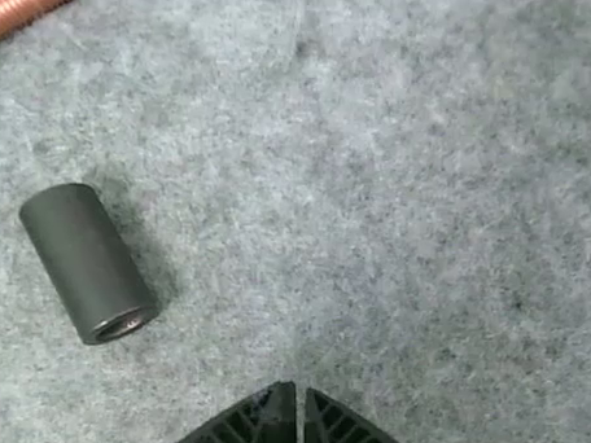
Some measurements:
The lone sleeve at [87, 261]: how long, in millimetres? 37mm.
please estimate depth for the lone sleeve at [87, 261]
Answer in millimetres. 130mm.
